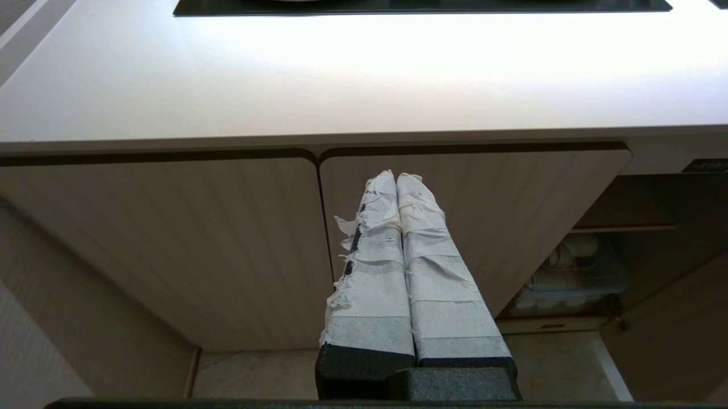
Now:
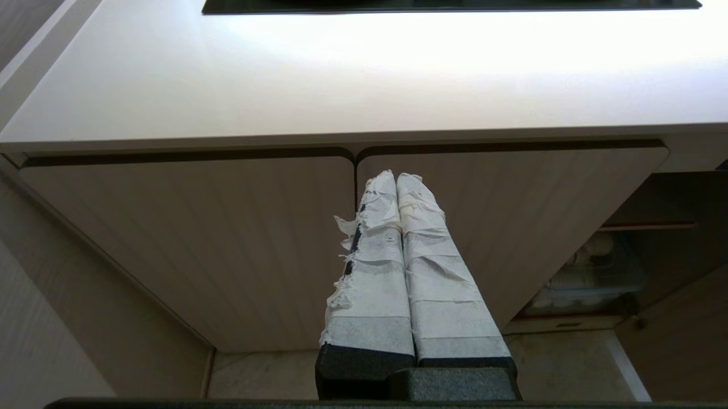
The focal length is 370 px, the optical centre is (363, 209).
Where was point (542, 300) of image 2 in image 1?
[525, 301]
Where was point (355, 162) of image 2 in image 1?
[317, 163]
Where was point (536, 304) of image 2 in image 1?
[519, 305]
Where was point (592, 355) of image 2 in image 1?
[577, 356]
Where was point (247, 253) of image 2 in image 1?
[220, 253]
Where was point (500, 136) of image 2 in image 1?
[462, 138]
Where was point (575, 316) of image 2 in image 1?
[560, 317]
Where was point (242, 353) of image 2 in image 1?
[227, 352]
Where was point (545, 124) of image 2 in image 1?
[506, 126]
